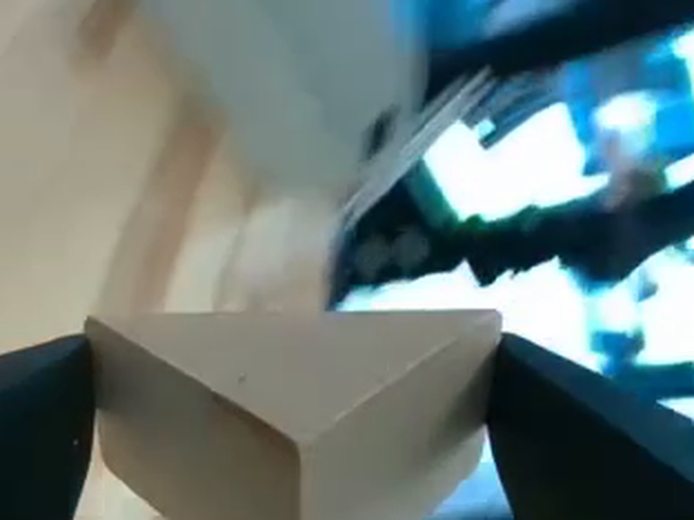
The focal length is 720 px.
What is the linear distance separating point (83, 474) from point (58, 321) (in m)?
0.219

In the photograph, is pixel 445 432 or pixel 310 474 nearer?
pixel 310 474

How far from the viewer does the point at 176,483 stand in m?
0.096

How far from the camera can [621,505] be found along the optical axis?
0.258ft

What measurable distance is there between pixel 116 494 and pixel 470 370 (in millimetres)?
249

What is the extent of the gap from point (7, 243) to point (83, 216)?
0.047m

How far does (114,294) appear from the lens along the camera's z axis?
0.327m

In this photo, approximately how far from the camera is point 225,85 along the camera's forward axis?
0.434m

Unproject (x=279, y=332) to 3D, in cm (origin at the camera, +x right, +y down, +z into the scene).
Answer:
(-1.0, 1.0, 10.1)

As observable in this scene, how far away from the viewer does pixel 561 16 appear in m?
0.553

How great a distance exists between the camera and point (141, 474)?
0.100 m

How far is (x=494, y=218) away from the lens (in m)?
0.757

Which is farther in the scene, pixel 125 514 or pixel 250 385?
pixel 125 514

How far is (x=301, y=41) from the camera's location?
0.507 m

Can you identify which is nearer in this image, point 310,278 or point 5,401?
point 5,401

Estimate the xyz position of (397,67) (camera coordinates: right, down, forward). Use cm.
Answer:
(3.3, -13.5, 51.5)

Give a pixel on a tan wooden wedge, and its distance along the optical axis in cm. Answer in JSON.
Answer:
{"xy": [292, 421], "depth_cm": 8.2}

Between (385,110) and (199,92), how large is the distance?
0.510 ft
